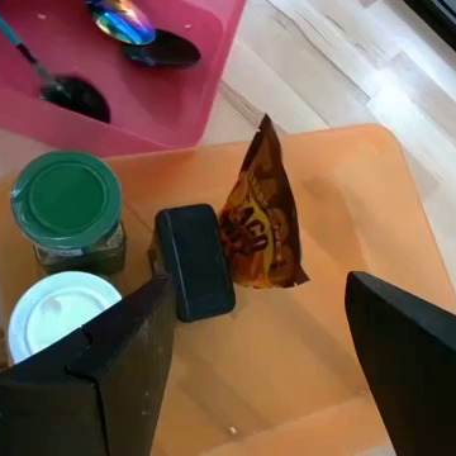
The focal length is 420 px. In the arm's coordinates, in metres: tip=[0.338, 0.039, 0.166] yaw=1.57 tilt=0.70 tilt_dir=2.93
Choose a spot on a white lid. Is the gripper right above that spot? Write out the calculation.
White lid: pixel (58, 323)
Where the gripper would land: (202, 337)
Gap right in the image ~ -0.068 m
Gap up in the image ~ -0.003 m
Image right, in the arm's axes = (cos(yaw), sin(yaw)) = (cos(1.57), sin(1.57)) = (0.001, 1.000)
Image up, in the arm's axes = (-sin(yaw), cos(yaw)) = (-1.000, 0.001)
Move = gap right * image right + gap up * image up = -0.068 * (0.001, 1.000) + (-0.003) * (-1.000, 0.001) = (0.003, -0.068) m
New position = tip + move = (0.338, 0.039) + (0.003, -0.068) = (0.341, -0.029) m
Distance to move = sqrt(0.003**2 + (-0.068)**2) = 0.068 m
Lined up (within 0.02 m)? 0.068 >= 0.02, so no
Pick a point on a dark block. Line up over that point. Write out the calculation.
Dark block: pixel (195, 261)
Where the gripper would land: (202, 337)
Gap right in the image ~ -0.014 m
Gap up in the image ~ 0.031 m
Image right, in the arm's axes = (cos(yaw), sin(yaw)) = (cos(1.57), sin(1.57)) = (0.001, 1.000)
Image up, in the arm's axes = (-sin(yaw), cos(yaw)) = (-1.000, 0.001)
Move = gap right * image right + gap up * image up = -0.014 * (0.001, 1.000) + 0.031 * (-1.000, 0.001) = (-0.031, -0.014) m
New position = tip + move = (0.338, 0.039) + (-0.031, -0.014) = (0.307, 0.025) m
Distance to move = sqrt((-0.031)**2 + (-0.014)**2) = 0.034 m
Lined up before the move (within 0.02 m)? 0.034 >= 0.02, so no
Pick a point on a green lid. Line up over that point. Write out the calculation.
Green lid: pixel (67, 203)
Where the gripper would land: (202, 337)
Gap right in the image ~ -0.071 m
Gap up in the image ~ 0.047 m
Image right, in the arm's axes = (cos(yaw), sin(yaw)) = (cos(1.57), sin(1.57)) = (0.001, 1.000)
Image up, in the arm's axes = (-sin(yaw), cos(yaw)) = (-1.000, 0.001)
Move = gap right * image right + gap up * image up = -0.071 * (0.001, 1.000) + 0.047 * (-1.000, 0.001) = (-0.047, -0.071) m
New position = tip + move = (0.338, 0.039) + (-0.047, -0.071) = (0.291, -0.032) m
Distance to move = sqrt((-0.047)**2 + (-0.071)**2) = 0.085 m
Lined up before the move (within 0.02 m)? 0.085 >= 0.02, so no
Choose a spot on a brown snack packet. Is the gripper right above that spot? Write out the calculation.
Brown snack packet: pixel (259, 222)
Where the gripper would land: (202, 337)
Gap right in the image ~ 0.018 m
Gap up in the image ~ 0.054 m
Image right, in the arm's axes = (cos(yaw), sin(yaw)) = (cos(1.57), sin(1.57)) = (0.001, 1.000)
Image up, in the arm's axes = (-sin(yaw), cos(yaw)) = (-1.000, 0.001)
Move = gap right * image right + gap up * image up = 0.018 * (0.001, 1.000) + 0.054 * (-1.000, 0.001) = (-0.054, 0.018) m
New position = tip + move = (0.338, 0.039) + (-0.054, 0.018) = (0.284, 0.057) m
Distance to move = sqrt((-0.054)**2 + 0.018**2) = 0.057 m
Lined up (within 0.02 m)? 0.057 >= 0.02, so no
